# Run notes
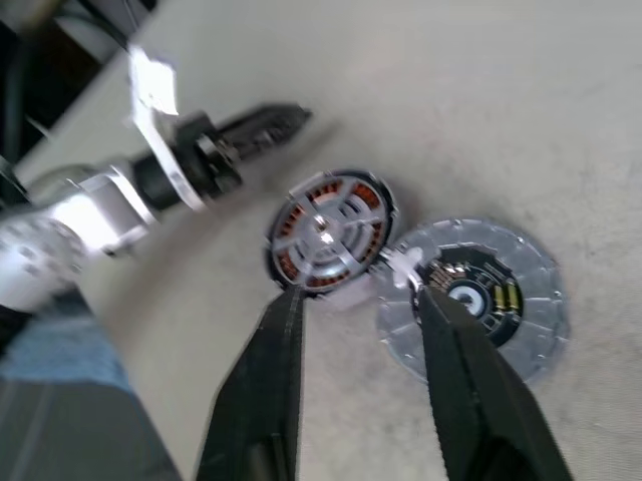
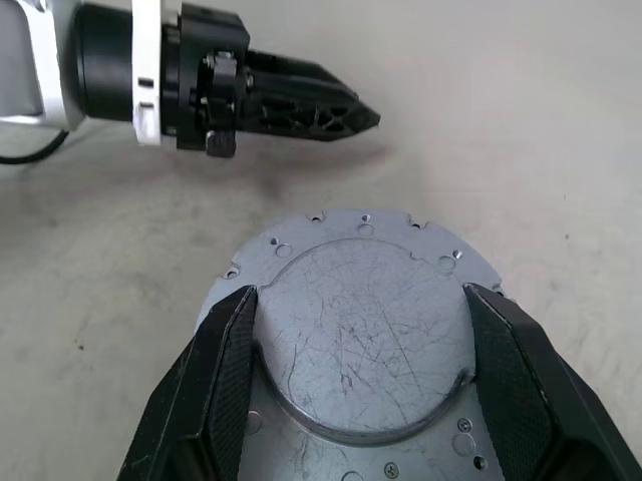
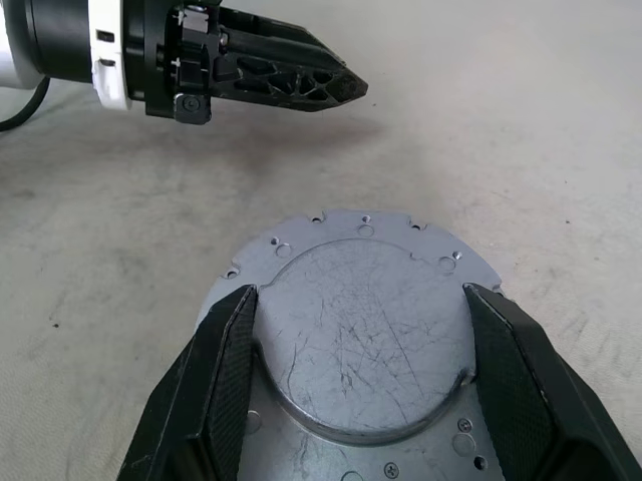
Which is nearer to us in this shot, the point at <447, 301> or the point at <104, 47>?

the point at <447, 301>

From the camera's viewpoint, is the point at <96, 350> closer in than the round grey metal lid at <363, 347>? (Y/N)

N

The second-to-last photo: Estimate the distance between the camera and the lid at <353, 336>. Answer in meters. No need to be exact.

roughly 0.10 meters

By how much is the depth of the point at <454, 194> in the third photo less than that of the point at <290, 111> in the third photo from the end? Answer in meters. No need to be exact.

0.13 meters

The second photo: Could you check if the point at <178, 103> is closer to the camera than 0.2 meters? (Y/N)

Y

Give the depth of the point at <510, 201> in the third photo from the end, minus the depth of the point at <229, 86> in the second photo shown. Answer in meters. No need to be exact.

0.07 meters

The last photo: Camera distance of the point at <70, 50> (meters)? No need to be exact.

roughly 0.15 meters

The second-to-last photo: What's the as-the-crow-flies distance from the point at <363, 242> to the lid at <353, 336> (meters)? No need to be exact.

roughly 0.03 meters

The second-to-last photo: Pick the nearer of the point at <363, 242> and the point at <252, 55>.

the point at <363, 242>

